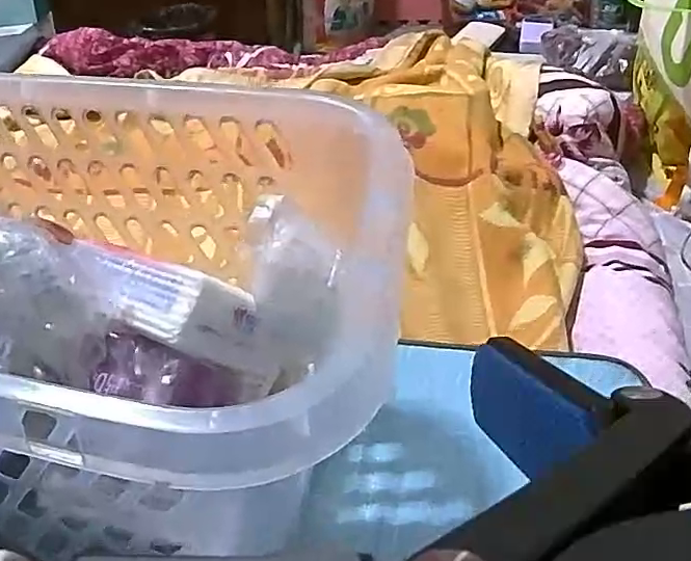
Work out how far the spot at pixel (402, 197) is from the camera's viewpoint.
10.6 inches
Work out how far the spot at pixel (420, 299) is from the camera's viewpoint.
30.7 inches
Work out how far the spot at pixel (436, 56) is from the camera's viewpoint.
46.8 inches
